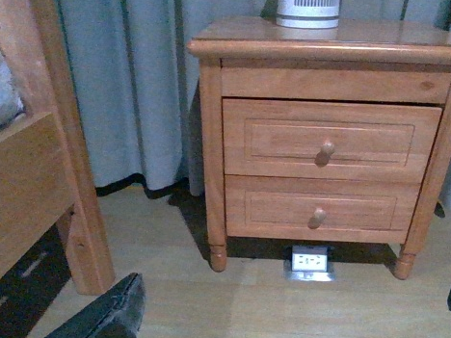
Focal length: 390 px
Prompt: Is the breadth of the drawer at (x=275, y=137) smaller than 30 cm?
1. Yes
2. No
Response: 1

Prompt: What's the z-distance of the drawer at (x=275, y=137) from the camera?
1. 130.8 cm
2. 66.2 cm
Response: 2

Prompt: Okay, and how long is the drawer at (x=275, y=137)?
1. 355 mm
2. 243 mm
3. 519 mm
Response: 1

